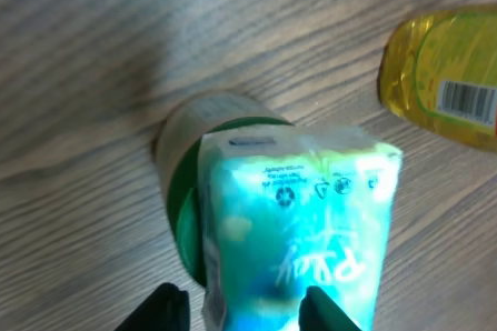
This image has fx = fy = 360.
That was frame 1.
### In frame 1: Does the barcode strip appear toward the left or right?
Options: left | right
right

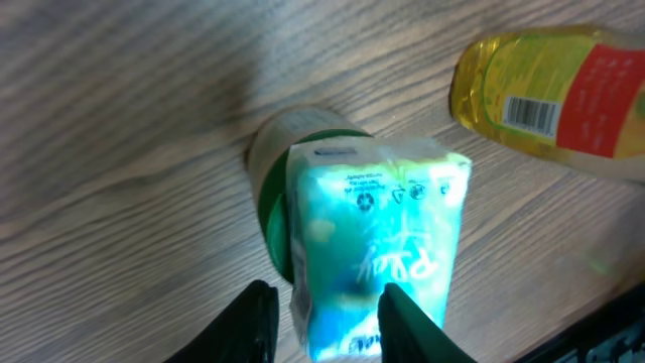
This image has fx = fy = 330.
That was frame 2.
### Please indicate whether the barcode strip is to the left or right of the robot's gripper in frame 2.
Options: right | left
right

